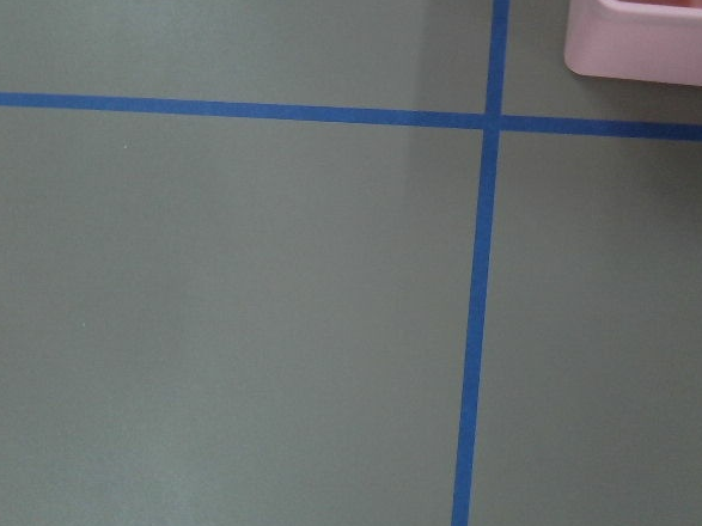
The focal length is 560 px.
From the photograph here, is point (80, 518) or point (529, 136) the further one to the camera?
point (80, 518)

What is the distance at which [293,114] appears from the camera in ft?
1.188

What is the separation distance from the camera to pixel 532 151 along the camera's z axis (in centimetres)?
33.9

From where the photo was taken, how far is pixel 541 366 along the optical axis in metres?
0.335

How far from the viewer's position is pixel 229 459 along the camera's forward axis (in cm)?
36.2

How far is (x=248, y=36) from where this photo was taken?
0.368 metres

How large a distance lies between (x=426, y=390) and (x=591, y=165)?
0.169 metres

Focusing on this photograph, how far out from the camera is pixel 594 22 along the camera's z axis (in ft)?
0.854

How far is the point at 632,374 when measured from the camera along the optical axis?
32.7 cm

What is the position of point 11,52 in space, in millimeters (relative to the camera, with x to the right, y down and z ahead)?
(-242, -150, 394)

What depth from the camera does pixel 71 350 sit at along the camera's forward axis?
0.380 meters

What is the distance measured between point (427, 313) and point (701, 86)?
21.1 centimetres

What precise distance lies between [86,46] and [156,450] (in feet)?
0.921

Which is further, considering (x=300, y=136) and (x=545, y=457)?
(x=300, y=136)

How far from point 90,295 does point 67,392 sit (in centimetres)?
6.8

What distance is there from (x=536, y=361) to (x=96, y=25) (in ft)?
1.211

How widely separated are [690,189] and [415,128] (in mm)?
166

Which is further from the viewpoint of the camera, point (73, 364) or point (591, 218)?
point (73, 364)

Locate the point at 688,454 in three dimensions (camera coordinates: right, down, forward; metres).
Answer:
(0.195, 0.111, 0.322)

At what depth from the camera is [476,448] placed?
339 mm

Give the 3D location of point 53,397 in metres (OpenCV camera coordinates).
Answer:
(-0.203, 0.092, 0.381)
